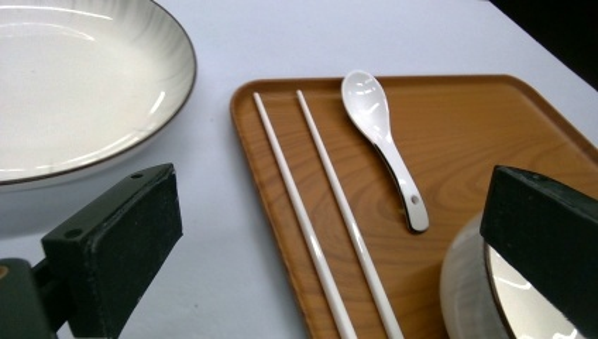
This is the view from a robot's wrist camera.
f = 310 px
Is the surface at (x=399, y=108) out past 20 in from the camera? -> nope
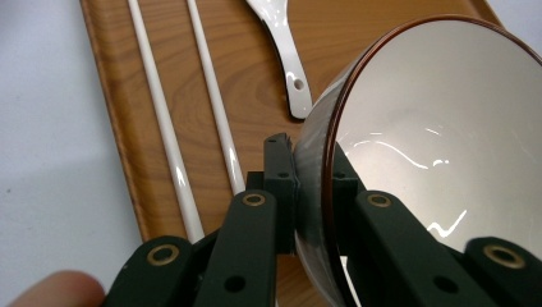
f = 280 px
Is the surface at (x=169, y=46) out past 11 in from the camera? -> nope
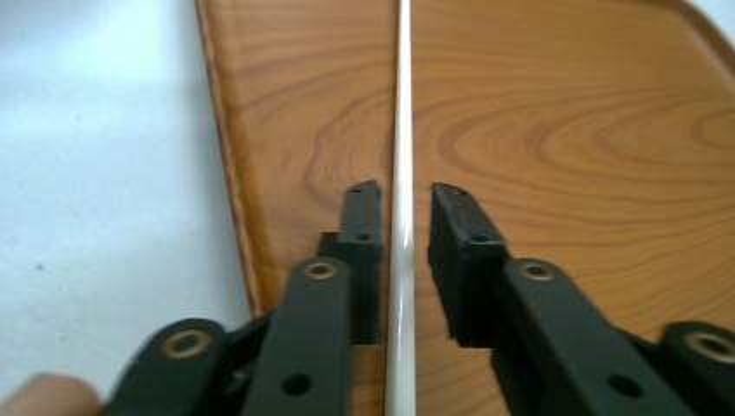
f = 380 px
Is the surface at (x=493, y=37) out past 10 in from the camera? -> nope
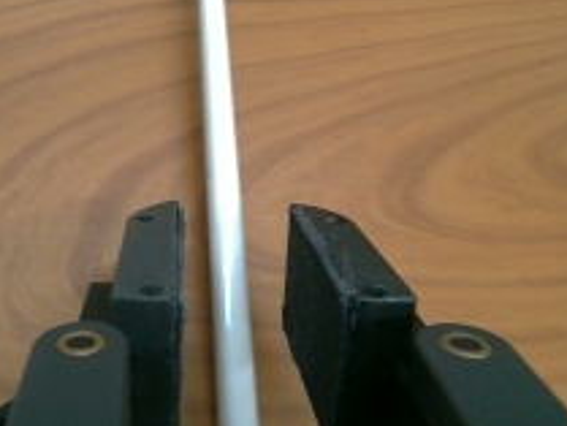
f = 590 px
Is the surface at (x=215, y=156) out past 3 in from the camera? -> yep
